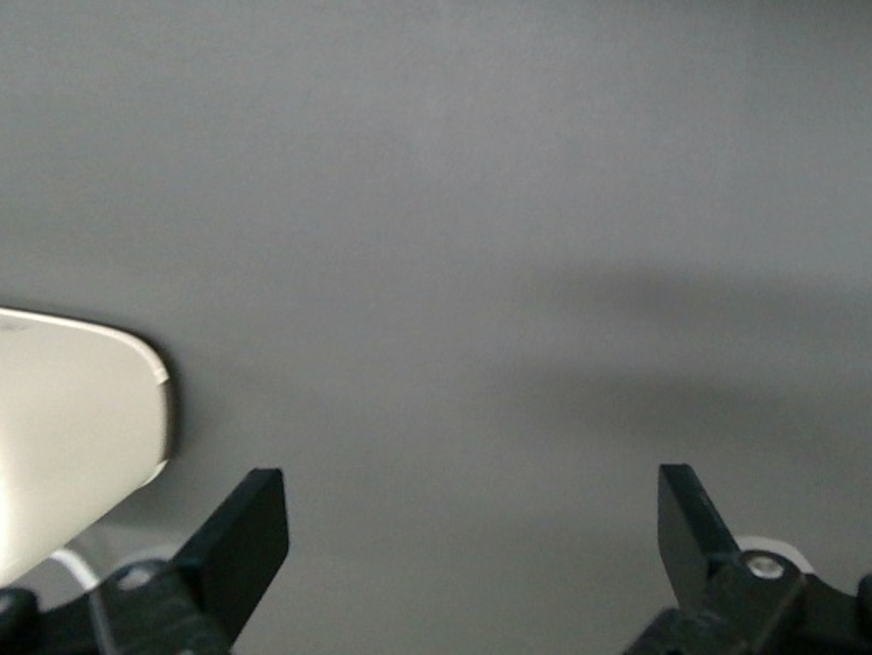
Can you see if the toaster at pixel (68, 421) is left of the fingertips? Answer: yes
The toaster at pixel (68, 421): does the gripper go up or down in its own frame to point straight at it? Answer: down
